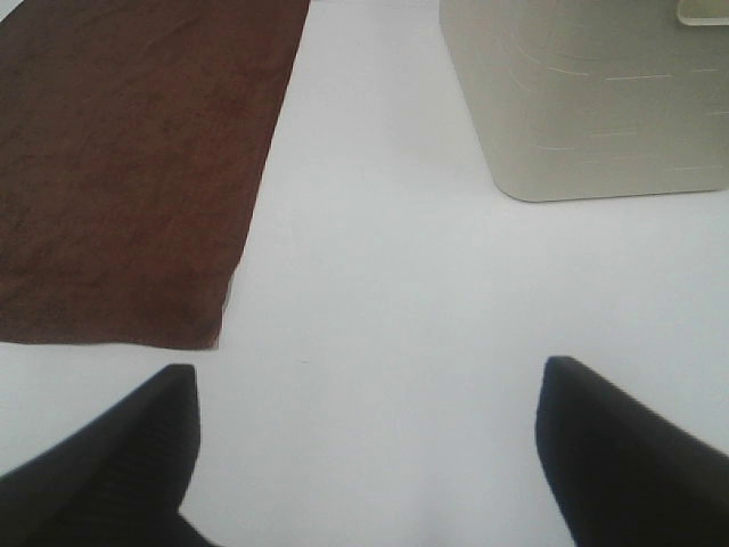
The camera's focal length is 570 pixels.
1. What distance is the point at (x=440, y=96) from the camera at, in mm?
555 mm.
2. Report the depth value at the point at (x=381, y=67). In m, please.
0.582 m.
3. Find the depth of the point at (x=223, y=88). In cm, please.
55.6 cm.
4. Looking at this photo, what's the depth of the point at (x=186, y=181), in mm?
477 mm.
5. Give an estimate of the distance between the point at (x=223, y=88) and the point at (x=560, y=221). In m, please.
0.338 m.
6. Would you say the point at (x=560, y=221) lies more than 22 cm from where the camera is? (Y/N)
Y.
